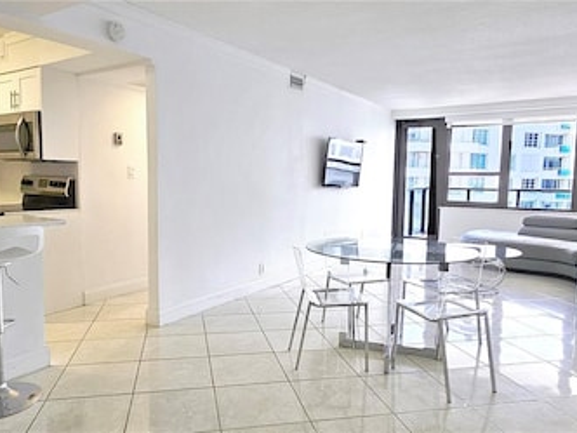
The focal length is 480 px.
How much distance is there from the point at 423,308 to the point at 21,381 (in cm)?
231

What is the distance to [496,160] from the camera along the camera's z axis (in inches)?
284

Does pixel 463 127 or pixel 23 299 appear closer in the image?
pixel 23 299

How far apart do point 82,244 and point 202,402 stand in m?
2.31

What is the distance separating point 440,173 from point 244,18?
4998 mm

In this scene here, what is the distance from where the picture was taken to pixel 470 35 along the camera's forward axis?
12.1 ft

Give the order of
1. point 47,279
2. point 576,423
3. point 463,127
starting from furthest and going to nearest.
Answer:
1. point 463,127
2. point 47,279
3. point 576,423

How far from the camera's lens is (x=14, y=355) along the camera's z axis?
271cm

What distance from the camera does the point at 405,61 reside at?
453 centimetres

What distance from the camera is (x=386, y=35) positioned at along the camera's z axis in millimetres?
3704

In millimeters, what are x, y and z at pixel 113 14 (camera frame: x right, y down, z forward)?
(-1139, -1309, 3097)

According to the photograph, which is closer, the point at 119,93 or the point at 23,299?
the point at 23,299

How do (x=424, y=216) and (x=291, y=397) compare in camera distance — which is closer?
(x=291, y=397)

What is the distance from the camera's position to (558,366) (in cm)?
311

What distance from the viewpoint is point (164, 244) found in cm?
364

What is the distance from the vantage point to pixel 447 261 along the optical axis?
2.96 meters

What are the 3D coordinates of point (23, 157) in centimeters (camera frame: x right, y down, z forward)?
(-221, -49, 394)

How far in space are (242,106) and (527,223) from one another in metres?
4.41

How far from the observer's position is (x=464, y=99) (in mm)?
6682

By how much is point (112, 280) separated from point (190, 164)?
1.54 m

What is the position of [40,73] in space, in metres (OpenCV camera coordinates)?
(-2.00, -1.15, 3.81)

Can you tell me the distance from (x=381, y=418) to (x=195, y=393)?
972 mm

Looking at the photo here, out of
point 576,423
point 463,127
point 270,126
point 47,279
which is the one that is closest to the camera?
point 576,423
